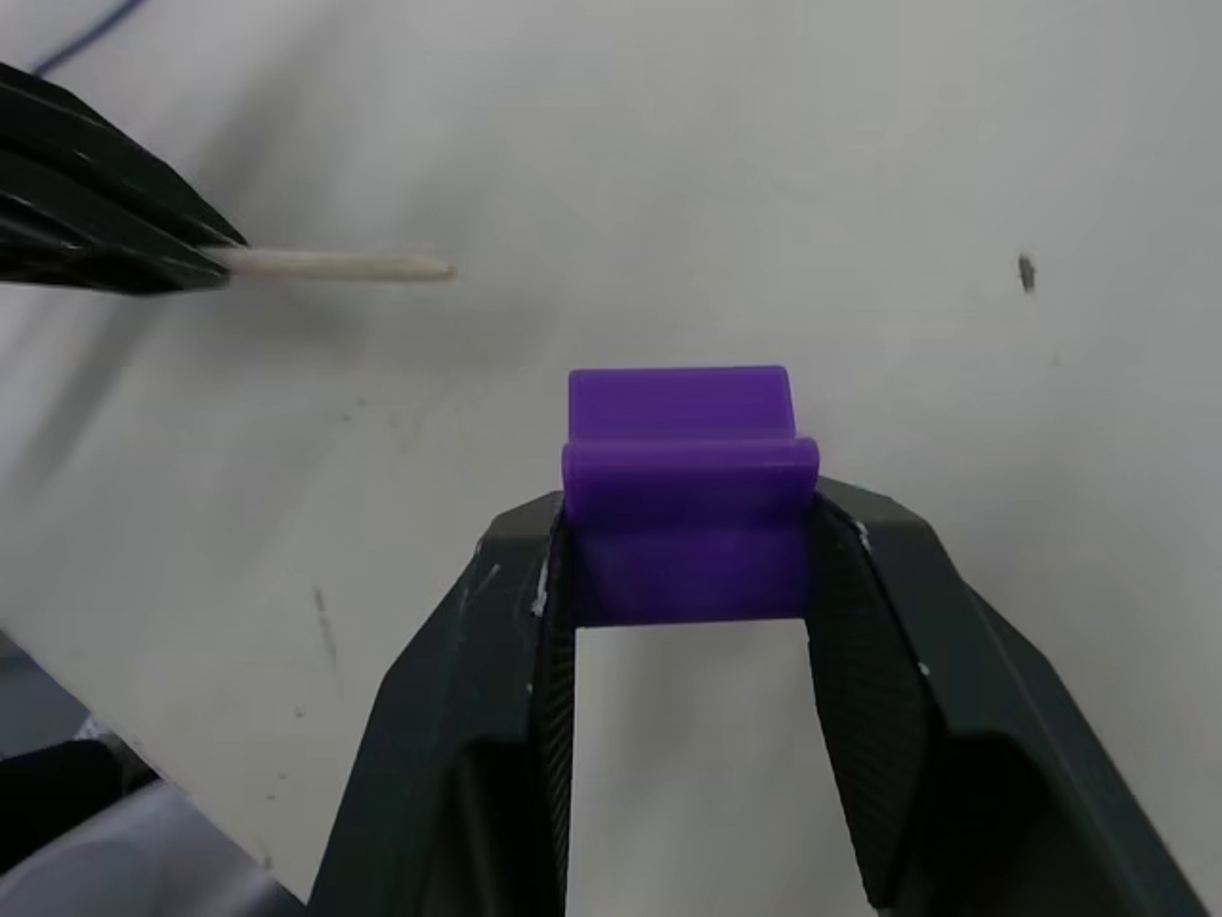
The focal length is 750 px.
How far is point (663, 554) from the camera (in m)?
0.087
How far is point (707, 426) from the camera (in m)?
0.095
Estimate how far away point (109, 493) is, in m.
0.196
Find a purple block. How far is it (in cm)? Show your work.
Position in the image: (682, 493)
Edge pixels: (564, 498), (814, 493)
Apparent size = sqrt((814 - 564)**2 + (498 - 493)**2) = 250 px
Real size ~ 2.8 cm
Distance from the camera = focal length * real size / apparent size = 750 * 2.8 / 250 = 8.4 cm
